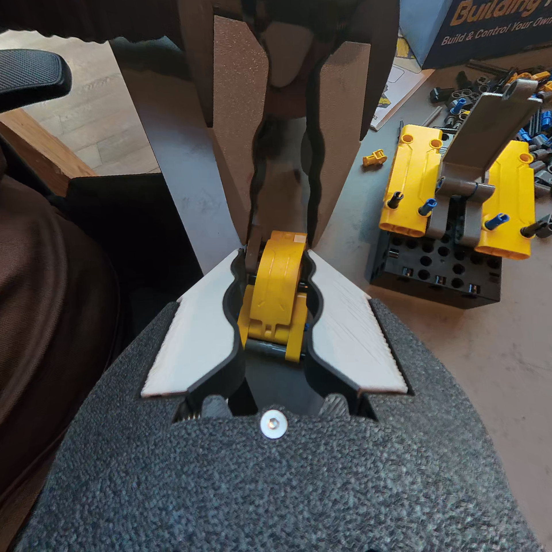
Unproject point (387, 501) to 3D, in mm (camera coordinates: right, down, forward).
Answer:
(20, 40, 41)

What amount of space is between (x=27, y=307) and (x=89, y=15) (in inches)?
9.37

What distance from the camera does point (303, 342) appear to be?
0.450 ft

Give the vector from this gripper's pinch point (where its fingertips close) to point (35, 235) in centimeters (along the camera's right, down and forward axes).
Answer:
(-20.9, -2.1, 4.9)

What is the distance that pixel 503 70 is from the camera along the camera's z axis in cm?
19.0

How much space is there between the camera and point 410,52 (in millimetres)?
209

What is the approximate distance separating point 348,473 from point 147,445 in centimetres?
4.1

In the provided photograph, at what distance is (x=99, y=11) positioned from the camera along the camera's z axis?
7.30 inches

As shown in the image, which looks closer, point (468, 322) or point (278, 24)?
point (278, 24)

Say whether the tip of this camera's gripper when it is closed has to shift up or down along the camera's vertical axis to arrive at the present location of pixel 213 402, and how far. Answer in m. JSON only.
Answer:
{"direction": "down", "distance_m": 0.046}

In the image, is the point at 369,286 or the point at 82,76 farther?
the point at 82,76

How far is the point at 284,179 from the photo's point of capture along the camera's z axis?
178 millimetres

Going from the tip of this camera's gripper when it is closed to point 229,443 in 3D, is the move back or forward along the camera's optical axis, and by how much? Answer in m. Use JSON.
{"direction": "back", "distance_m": 0.104}

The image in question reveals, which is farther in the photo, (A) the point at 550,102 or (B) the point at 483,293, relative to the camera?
(A) the point at 550,102

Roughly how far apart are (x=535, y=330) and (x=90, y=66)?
2199 mm

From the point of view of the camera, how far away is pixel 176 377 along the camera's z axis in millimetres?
65

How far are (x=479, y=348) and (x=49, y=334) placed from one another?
0.973 ft

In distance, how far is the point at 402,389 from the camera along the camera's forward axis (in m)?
0.063

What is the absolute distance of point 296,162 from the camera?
18.2 cm

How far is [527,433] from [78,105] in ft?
6.479

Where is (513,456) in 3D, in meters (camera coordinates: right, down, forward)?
(0.116, 0.088, 0.113)

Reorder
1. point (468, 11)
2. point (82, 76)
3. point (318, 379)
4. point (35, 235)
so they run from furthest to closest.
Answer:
1. point (82, 76)
2. point (35, 235)
3. point (468, 11)
4. point (318, 379)

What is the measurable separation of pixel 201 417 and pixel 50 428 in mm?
233

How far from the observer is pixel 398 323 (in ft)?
0.276

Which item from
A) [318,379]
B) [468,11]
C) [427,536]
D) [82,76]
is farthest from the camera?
[82,76]

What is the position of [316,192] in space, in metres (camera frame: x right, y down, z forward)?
(0.024, -0.049, 0.135)

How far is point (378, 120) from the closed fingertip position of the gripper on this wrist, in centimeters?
14.2
